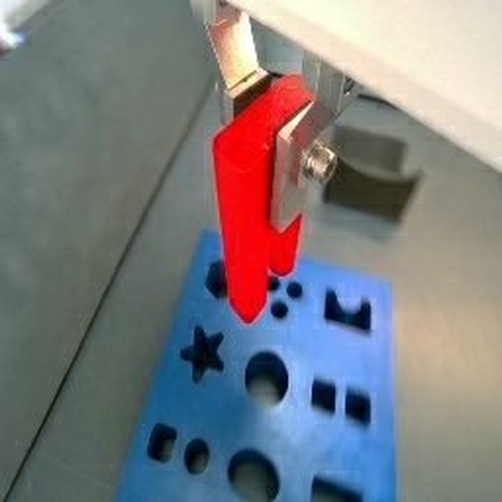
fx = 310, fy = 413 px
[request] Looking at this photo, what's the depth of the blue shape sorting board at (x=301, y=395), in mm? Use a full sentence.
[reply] By my estimate, the blue shape sorting board at (x=301, y=395) is 292mm from the camera.
